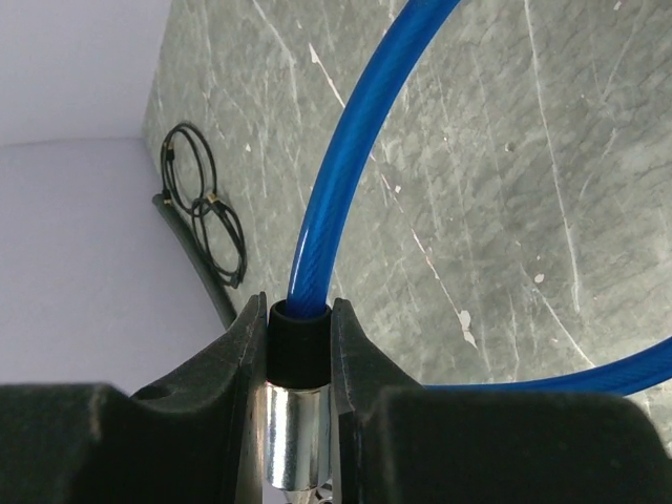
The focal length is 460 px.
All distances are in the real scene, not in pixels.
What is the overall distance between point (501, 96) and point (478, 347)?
200 mm

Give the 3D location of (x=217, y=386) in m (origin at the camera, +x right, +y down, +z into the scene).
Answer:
(-0.020, 0.023, 0.076)

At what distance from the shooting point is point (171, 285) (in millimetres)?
822

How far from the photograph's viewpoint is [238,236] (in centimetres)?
66.6

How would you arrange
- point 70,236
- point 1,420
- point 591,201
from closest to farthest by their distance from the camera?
point 1,420, point 591,201, point 70,236

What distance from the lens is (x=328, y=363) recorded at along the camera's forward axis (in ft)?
0.29

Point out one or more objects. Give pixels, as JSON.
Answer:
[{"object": "lock barrel", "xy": [298, 455]}]

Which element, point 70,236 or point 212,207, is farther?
point 70,236

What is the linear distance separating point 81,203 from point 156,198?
0.425 feet

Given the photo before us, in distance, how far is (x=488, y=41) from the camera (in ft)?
1.02

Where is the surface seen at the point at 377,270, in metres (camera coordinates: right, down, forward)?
(0.041, 0.018, 0.457)

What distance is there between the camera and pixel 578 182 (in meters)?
0.29

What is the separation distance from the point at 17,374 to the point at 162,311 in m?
0.23

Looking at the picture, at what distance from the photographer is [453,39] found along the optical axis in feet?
1.09

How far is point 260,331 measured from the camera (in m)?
0.11

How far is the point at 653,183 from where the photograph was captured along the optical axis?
26.0 cm

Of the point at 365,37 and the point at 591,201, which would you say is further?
the point at 365,37

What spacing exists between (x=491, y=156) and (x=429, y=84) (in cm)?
7.7
